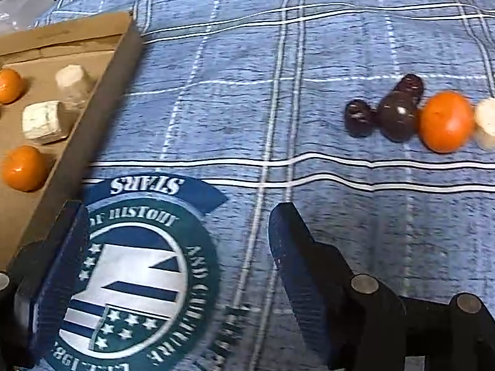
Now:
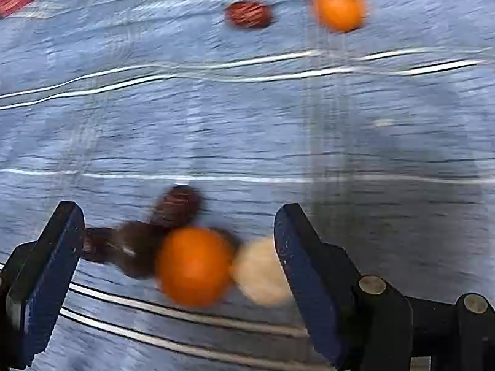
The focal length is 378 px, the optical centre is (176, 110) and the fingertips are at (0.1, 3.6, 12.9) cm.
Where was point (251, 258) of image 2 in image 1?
[484, 111]
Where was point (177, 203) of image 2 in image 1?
[413, 86]
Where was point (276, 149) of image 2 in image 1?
[460, 57]
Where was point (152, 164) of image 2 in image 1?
[367, 69]
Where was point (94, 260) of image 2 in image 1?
[360, 131]
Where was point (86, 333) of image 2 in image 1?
[362, 195]
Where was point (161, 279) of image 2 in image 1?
[425, 134]
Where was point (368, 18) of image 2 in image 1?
out of view
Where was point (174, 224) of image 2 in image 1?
[414, 102]
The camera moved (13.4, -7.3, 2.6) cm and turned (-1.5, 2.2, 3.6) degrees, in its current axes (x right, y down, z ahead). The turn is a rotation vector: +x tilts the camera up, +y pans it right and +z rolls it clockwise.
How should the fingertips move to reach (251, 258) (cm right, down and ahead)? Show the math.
In image 1: (484, 111)
Lens distortion: too large to triangulate
Depth by eye ≈ 13.8 cm
Right of the camera ≈ 2.9 cm
Down from the camera ≈ 5.8 cm
Offset = (right, down, depth) − fingertips = (2.9, 5.8, 13.8) − (0.1, 3.6, 12.9) = (2.8, 2.2, 0.9) cm
Is that point where the fingertips would close? no
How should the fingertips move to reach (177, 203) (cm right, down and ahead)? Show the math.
In image 1: (413, 86)
Lens distortion: too large to triangulate
Depth by eye ≈ 17.4 cm
Right of the camera = (x − centre x) × depth ÷ focal length = (177 − 176) × 17.4 ÷ 378 = 0.0 cm
Down from the camera = (y − centre y) × depth ÷ focal length = (203 − 110) × 17.4 ÷ 378 = 4.3 cm
Offset = (right, down, depth) − fingertips = (0.0, 4.3, 17.4) − (0.1, 3.6, 12.9) = (-0.1, 0.7, 4.5) cm
Is that point where the fingertips would close? no
